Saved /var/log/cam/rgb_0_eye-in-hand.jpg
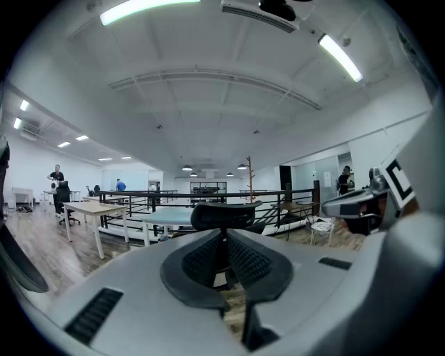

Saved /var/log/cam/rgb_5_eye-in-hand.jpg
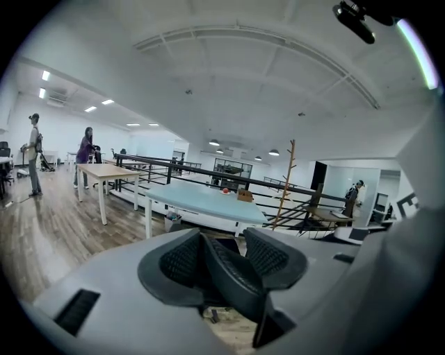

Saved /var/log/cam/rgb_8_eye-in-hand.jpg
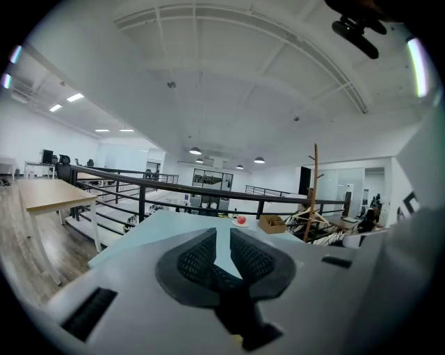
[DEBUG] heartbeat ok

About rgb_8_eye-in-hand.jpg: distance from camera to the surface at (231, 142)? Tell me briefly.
About 5.66 meters from the camera.

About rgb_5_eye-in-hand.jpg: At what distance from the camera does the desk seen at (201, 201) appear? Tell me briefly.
1.05 meters from the camera.

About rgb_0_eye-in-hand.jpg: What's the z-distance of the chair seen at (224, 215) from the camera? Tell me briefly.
Roughly 0.45 meters.

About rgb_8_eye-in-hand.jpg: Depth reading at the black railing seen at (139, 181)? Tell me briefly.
It's 1.01 meters away.

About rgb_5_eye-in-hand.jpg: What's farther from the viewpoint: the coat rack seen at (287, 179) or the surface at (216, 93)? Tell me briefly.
The surface at (216, 93) lies farther out.

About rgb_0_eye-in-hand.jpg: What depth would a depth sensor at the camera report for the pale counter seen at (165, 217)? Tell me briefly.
The depth is 1.23 meters.

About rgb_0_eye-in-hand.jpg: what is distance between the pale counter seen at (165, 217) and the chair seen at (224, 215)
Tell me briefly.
Straight line: 1.14 meters.

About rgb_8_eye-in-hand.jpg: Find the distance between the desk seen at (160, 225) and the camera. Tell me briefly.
0.66 meters.

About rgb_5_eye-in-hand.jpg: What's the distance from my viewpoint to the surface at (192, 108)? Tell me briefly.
The surface at (192, 108) sits about 4.10 meters away.

